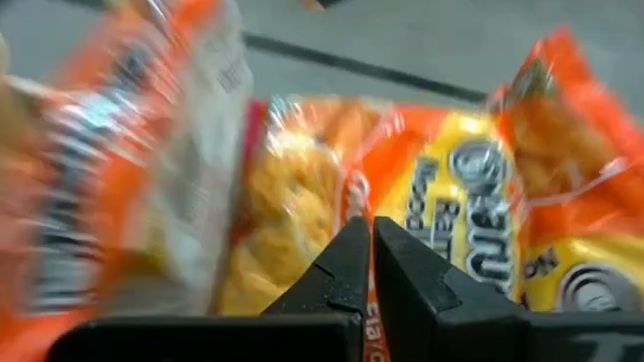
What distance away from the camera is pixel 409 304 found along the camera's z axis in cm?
7.1

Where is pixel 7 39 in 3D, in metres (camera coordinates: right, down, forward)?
(-1.045, -0.471, 1.321)

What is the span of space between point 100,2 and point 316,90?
0.886m

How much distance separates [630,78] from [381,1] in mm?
1247

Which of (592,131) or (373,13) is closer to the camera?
(592,131)

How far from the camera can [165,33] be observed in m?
0.119

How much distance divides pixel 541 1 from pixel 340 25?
1197 millimetres

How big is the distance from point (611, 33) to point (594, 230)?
2.456 meters

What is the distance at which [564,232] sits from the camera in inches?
4.84

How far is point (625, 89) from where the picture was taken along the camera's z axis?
170.7cm

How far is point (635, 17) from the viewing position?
205.3 cm

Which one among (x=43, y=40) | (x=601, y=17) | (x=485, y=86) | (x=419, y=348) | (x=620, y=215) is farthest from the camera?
(x=601, y=17)

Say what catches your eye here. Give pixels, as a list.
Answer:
- orange Maruchan noodles [484, 221]

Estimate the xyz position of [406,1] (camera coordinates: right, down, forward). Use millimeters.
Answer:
(406, -858, 1810)

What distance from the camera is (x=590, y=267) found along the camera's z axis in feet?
0.369

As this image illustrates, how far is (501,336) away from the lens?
1.56 inches

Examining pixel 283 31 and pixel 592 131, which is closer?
pixel 592 131

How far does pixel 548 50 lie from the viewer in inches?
5.66
